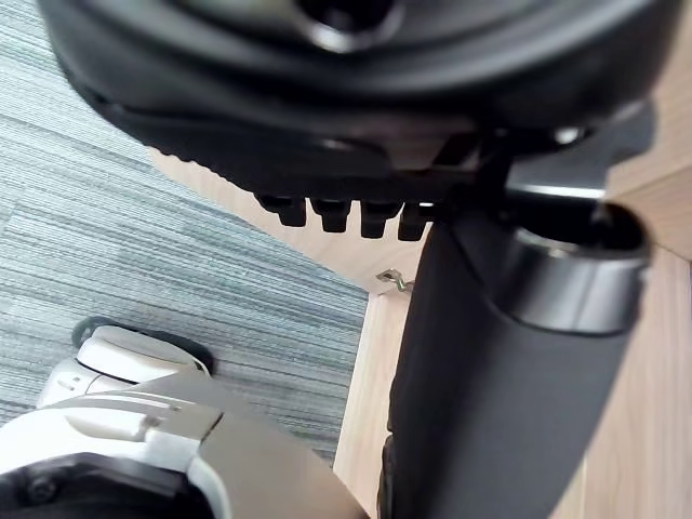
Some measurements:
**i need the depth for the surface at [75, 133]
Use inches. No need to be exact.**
21 inches

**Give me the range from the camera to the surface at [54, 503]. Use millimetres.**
64 millimetres

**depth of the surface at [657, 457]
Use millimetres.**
218 millimetres

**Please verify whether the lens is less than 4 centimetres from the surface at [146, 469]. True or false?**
false

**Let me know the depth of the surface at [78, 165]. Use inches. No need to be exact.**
21 inches

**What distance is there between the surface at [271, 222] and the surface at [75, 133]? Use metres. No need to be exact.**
0.38 metres

